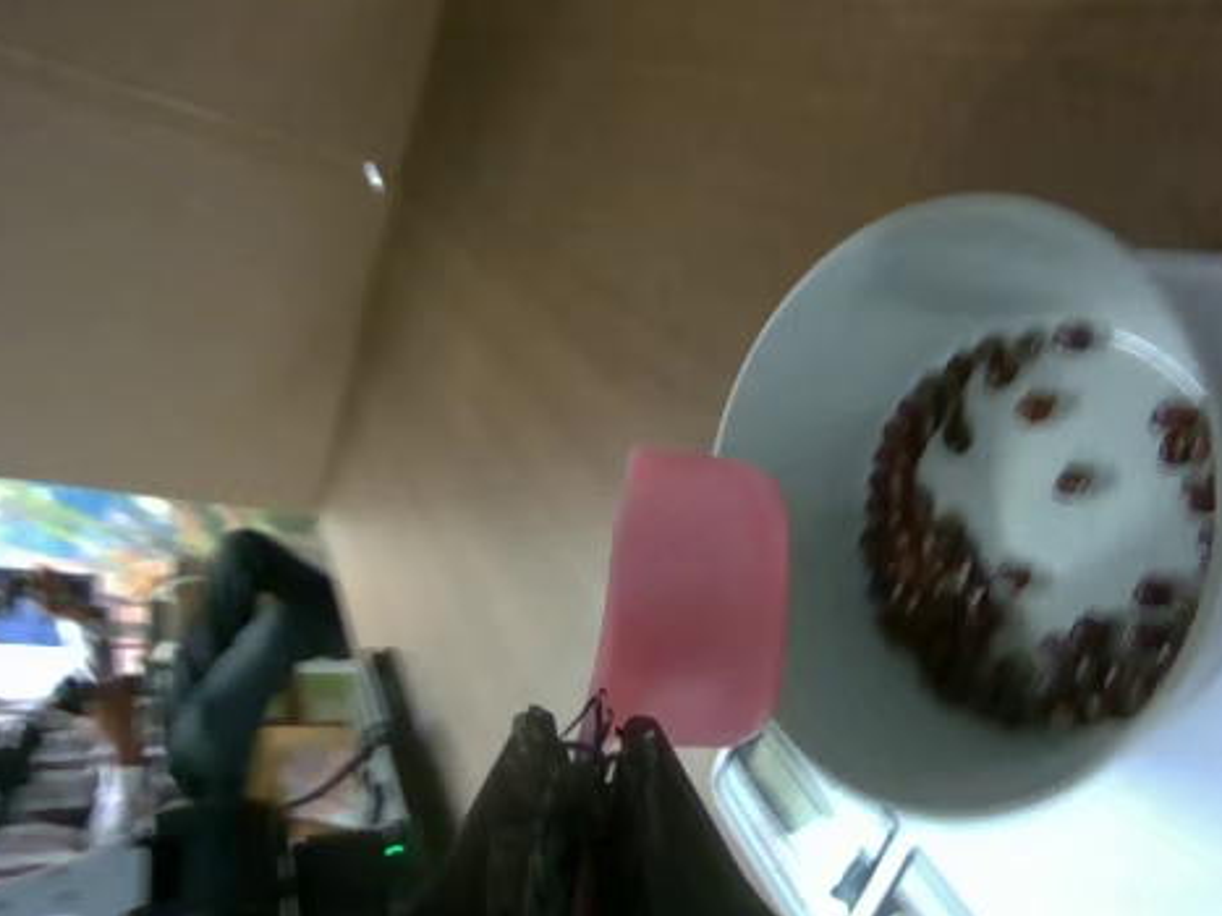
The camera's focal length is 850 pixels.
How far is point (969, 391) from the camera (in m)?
0.206
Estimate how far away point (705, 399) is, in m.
0.375
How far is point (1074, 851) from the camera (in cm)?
18.3
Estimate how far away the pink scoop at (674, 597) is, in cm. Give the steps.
True span: about 2.4 cm
Opposite edges: (608, 588), (787, 614)
Apparent span = sqrt((787 - 608)^2 + (614 - 588)^2) = 181 px
Depth = focal length * true span / apparent span = 850 * 2.4 / 181 = 11.3 cm
